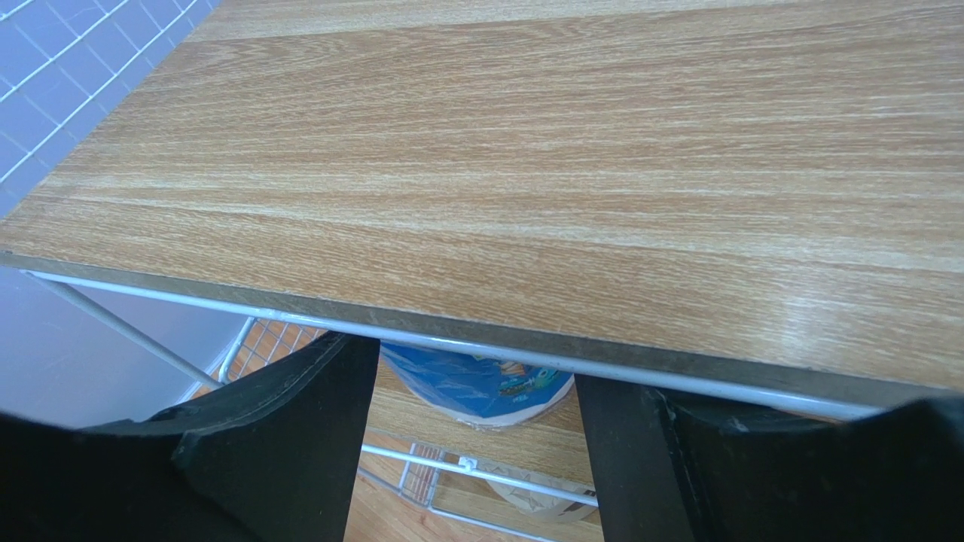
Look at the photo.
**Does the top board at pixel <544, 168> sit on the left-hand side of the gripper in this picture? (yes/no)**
No

